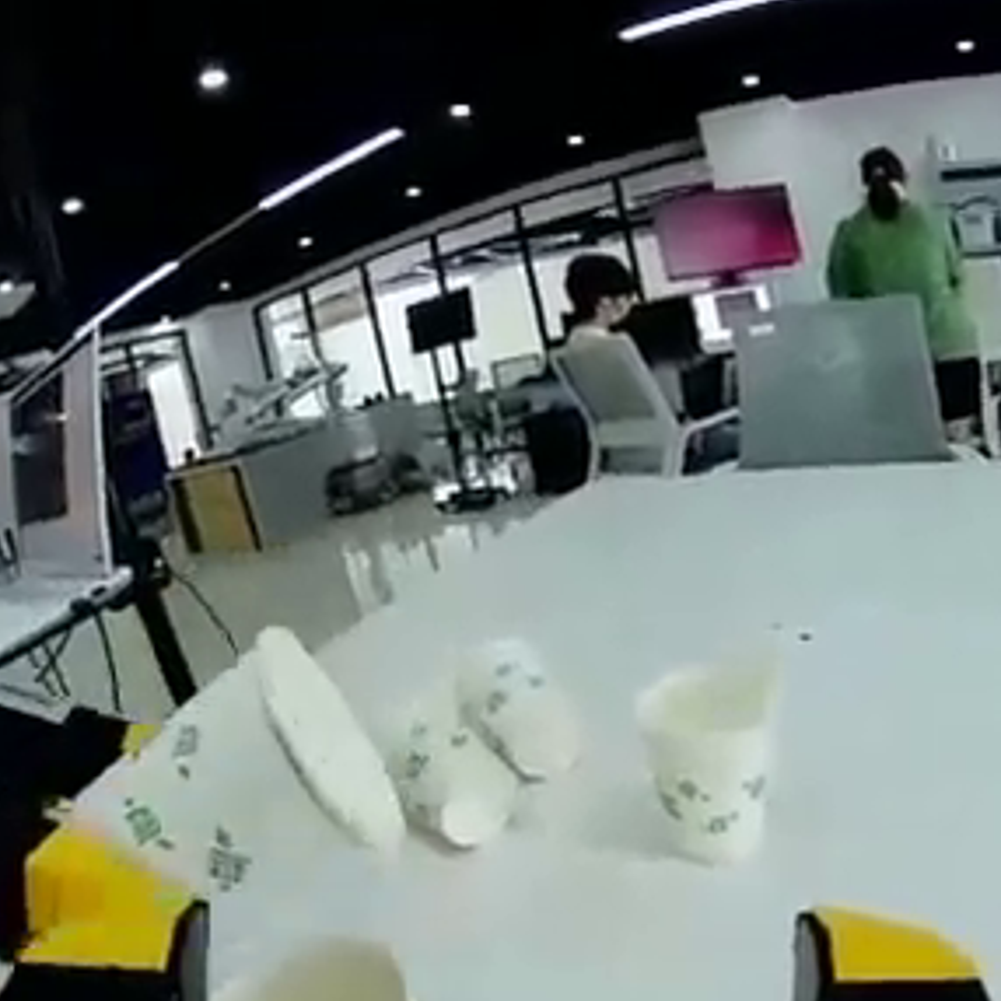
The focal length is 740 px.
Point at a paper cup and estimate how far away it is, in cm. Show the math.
Position in the image: (509, 694)
Opposite edges: (476, 647), (562, 775)
Apparent span = √((562 − 476)² + (775 − 647)²) = 154 px
Actual span ≈ 10.6 cm
Distance from the camera = focal length × actual span / apparent span = 740 × 10.6 / 154 = 50.9 cm
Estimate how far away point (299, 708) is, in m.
0.19
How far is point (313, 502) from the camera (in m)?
5.17
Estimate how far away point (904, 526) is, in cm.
74.3
